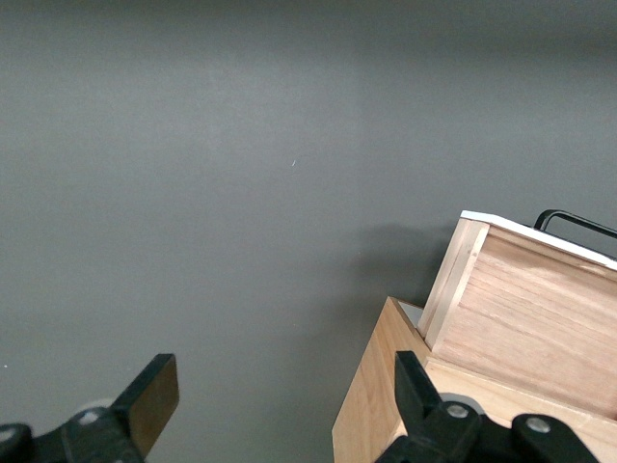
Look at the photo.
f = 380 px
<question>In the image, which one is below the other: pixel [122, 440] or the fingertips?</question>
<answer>pixel [122, 440]</answer>
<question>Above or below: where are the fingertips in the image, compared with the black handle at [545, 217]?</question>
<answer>below</answer>
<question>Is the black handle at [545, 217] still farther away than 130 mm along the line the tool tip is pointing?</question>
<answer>yes</answer>
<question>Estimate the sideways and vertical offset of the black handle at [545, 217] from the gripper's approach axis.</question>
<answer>right 0.283 m / up 0.060 m</answer>
